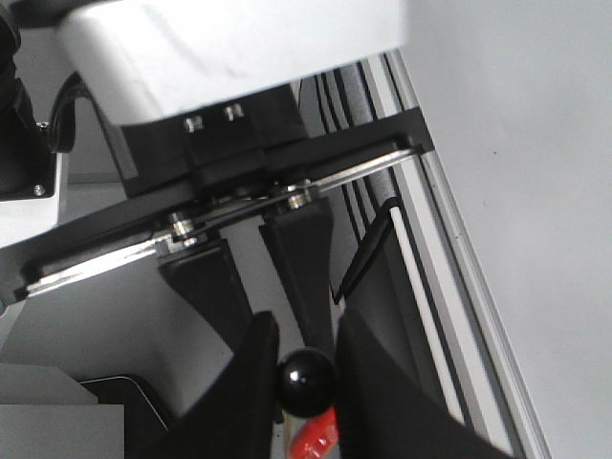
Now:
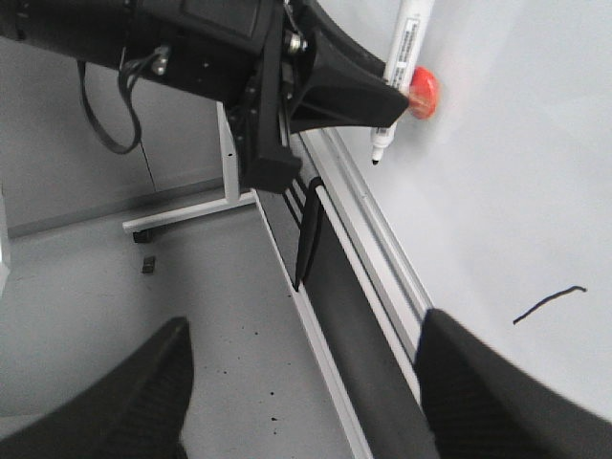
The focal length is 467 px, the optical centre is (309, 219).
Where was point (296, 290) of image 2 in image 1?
[336, 303]
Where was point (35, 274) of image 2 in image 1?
hidden
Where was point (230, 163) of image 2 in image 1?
hidden
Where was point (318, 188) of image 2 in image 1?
[394, 209]
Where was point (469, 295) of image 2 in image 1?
[573, 383]
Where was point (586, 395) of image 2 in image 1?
out of view
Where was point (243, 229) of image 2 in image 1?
hidden
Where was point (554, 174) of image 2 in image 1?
out of view
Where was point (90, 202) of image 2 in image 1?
hidden
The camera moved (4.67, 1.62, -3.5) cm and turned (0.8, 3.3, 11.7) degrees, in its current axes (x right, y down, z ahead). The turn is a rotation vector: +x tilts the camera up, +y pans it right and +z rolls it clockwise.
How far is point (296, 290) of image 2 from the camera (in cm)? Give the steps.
In image 1: (336, 303)
Lens distortion: small
With the camera's turn undone = (336, 303) rotated by (-0.8, -3.3, -11.7) degrees = (326, 305)
Parallax in x = 326 - 296 = 30 px
Pixels from centre = 326 - 309 = 17 px
Depth = (focal length × move right - pixels from centre × move ahead) / parallax = (467 × 4.67 - 17 × (-3.5)) / 30 = (2180.89 - (-59.5)) / 30 = 2240.39 / 30 = 74.7 cm
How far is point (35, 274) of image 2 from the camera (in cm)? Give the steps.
In image 1: hidden, so can't triangulate
Depth ≈ 115.1 cm
